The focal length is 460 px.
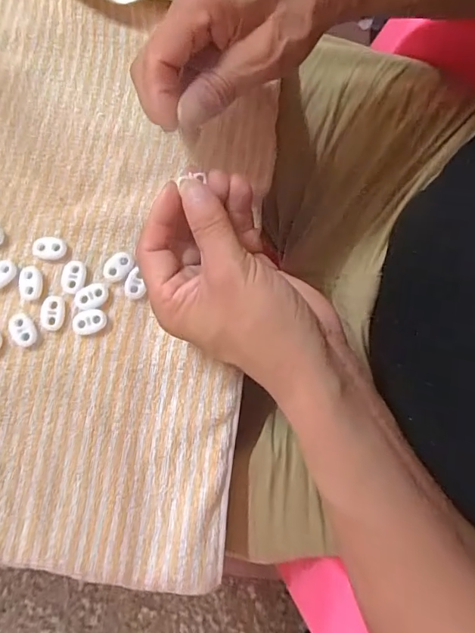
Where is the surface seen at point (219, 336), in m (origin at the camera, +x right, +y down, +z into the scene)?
(-0.011, 0.008, 0.245)

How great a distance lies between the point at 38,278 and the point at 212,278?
132 mm

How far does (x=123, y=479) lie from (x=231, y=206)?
0.181m

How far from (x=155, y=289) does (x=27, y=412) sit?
4.78 inches

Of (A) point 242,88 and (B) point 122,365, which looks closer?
(A) point 242,88

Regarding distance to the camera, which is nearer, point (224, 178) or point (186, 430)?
point (224, 178)

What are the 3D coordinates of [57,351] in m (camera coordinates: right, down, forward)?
(-0.120, 0.021, 0.297)

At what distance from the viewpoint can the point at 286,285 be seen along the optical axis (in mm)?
239

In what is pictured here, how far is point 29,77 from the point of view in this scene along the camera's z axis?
0.992 ft

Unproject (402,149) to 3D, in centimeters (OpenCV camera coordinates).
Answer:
(13.5, -14.3, 38.3)

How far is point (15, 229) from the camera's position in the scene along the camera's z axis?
296mm

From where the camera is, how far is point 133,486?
30.0 cm

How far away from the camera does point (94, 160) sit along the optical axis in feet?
1.006

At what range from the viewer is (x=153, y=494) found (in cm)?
30.2

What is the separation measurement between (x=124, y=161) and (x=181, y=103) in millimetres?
86

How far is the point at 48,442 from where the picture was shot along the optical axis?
294mm

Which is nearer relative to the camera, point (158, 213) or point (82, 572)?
point (158, 213)

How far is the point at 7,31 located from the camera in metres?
0.303

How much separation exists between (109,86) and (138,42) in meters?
0.042

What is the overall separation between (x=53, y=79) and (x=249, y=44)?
0.547 ft

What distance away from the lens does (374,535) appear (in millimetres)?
250
